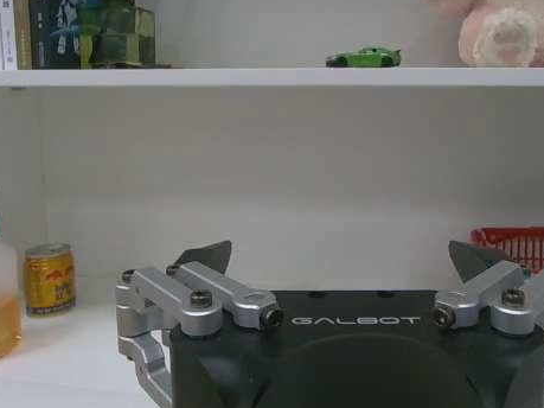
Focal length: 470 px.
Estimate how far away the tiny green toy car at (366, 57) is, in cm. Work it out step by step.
Actual size ≈ 7.9 cm
Edge pixels: (328, 57), (401, 57)
Size in the image = 401 − 328 = 73 px
Depth = focal length × actual size / size in the image = 470 × 7.9 / 73 = 50.9 cm
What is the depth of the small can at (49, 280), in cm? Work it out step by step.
Actual size ≈ 9.9 cm
Edge pixels: (47, 245), (51, 314)
Size in the image = √((51 − 47)² + (314 − 245)²) = 69 px
Depth = focal length × actual size / size in the image = 470 × 9.9 / 69 = 67.4 cm
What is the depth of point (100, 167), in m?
0.785
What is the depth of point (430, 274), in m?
0.741
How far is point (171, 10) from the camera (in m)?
0.743
